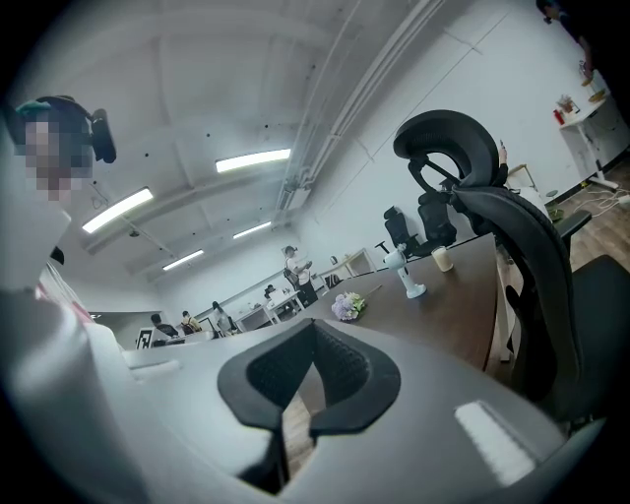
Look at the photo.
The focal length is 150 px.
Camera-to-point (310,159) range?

3.49 m.

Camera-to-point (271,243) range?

5.80 m.

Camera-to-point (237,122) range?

1.96 m.

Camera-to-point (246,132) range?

2.23 m.

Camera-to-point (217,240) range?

4.42 m.

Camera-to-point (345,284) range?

1.24 m.

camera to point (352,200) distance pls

3.29 m.

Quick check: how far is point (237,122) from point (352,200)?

2.79 m.

